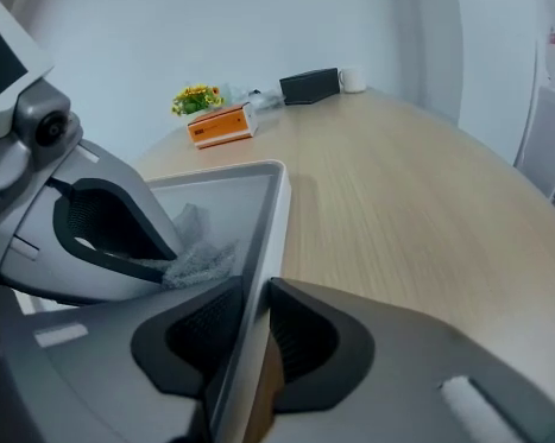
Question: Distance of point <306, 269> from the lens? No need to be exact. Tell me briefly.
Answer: Maybe 0.14 m.

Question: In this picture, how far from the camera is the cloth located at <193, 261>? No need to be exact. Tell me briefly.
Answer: The camera is 0.10 m from the cloth located at <193, 261>.

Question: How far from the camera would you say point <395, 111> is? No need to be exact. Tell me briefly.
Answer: About 0.33 m.

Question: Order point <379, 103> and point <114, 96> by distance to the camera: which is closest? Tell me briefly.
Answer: It looks like point <379, 103> is nearer.

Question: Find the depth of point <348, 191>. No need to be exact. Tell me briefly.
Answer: Estimated at 0.18 m.

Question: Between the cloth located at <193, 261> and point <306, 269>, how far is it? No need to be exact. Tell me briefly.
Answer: Best guess: 0.08 m.

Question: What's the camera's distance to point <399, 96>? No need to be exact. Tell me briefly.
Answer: 0.65 m or so.

